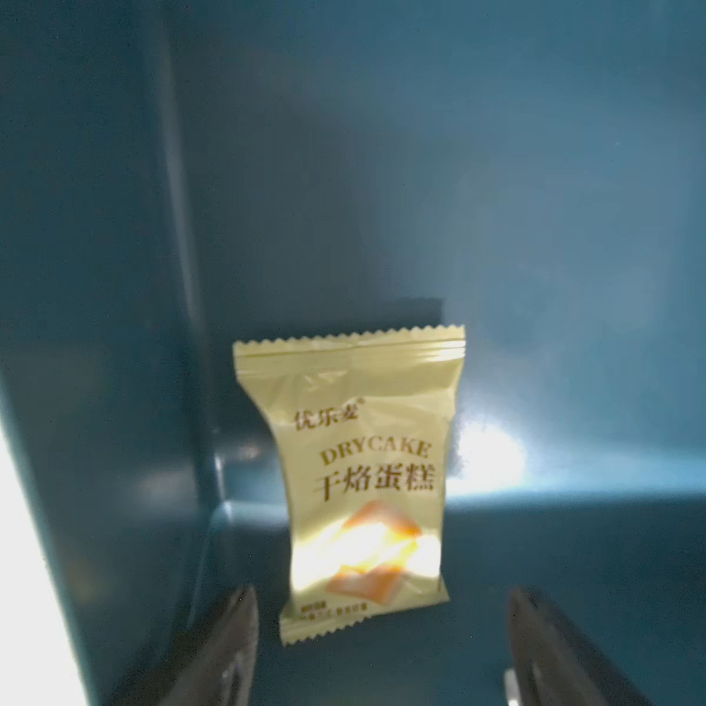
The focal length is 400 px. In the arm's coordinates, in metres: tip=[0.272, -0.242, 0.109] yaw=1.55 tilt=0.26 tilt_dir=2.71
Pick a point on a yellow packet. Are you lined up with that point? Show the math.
Yellow packet: at (355, 398)
Going straight down, the gripper lands at: (354, 521)
Gap right in the image ≈ 0.000 m
Gap up in the image ≈ 0.036 m
Image right, in the arm's axes = (cos(yaw), sin(yaw)) = (cos(1.55), sin(1.55)) = (0.021, 1.000)
Image up, in the arm's axes = (-sin(yaw), cos(yaw)) = (-1.000, 0.021)
Move = gap right × image right + gap up × image up = 0.000 × (0.021, 1.000) + 0.036 × (-1.000, 0.021) = (-0.036, 0.001) m
Goal = tip + move = (0.272, -0.242) + (-0.036, 0.001) = (0.236, -0.241) m
Length of the move = √((-0.036)² + 0.001²) = 0.036 m
Lined up (within 0.02 m)? 0.036 ≥ 0.02, so no
